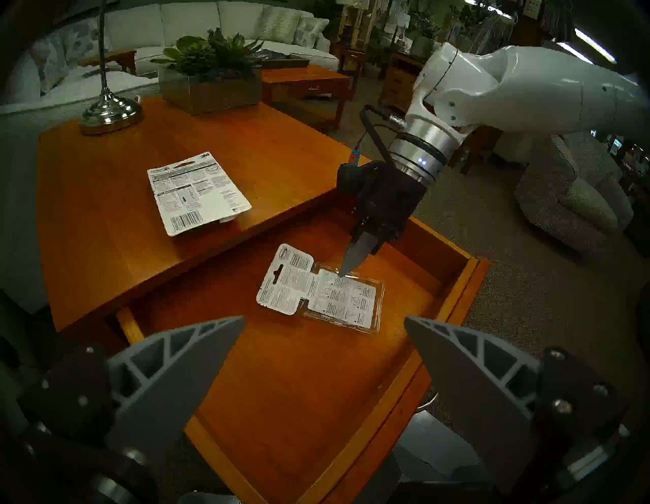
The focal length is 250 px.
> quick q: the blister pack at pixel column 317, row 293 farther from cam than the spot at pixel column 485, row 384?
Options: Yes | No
Yes
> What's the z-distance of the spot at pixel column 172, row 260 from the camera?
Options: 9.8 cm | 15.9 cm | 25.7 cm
25.7 cm
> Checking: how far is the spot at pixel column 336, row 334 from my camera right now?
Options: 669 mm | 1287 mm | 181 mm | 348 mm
348 mm
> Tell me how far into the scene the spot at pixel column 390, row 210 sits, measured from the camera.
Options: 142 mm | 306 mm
306 mm
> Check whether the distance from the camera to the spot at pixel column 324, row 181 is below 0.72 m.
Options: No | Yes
Yes
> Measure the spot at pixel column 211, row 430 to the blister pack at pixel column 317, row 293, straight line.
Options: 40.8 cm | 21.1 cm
21.1 cm
